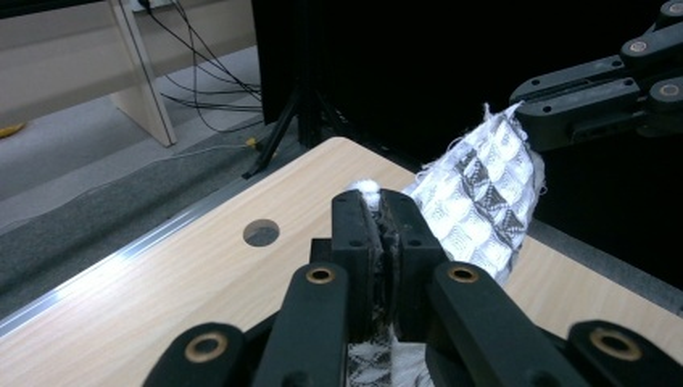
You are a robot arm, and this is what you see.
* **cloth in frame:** YES
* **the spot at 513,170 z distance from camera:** 0.14m
